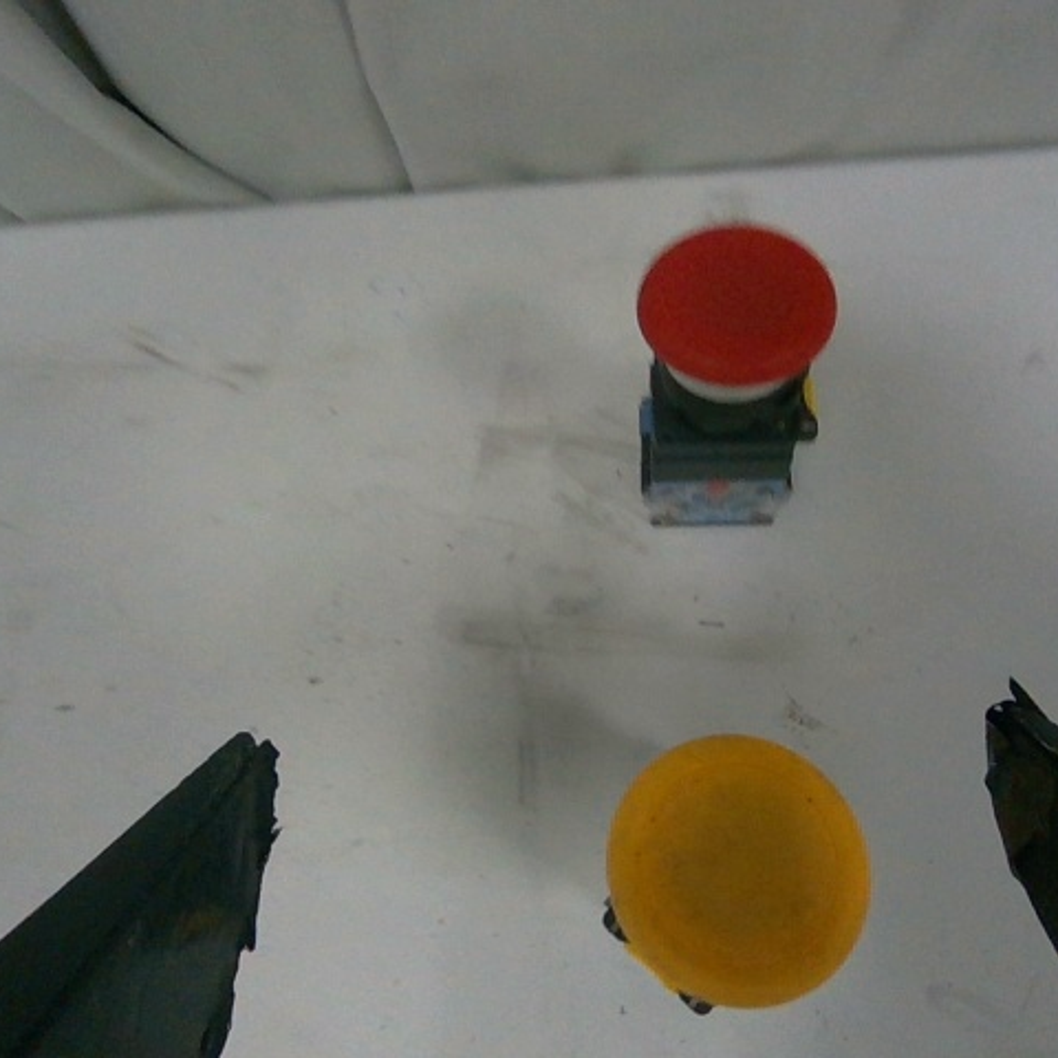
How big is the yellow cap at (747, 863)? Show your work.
True size ~ 3.9 cm
Opposite edges: (648, 971), (826, 778)
Apparent size = sqrt((826 - 648)**2 + (971 - 778)**2) = 263 px
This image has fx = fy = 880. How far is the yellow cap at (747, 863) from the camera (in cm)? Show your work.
Depth = focal length * true size / apparent size = 880 * 3.9 / 263 = 13.0 cm
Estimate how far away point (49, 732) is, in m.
0.231
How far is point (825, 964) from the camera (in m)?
0.121
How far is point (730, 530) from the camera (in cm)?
23.1
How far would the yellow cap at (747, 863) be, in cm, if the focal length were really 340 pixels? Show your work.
Depth = focal length * true size / apparent size = 340 * 3.9 / 263 = 5.0 cm
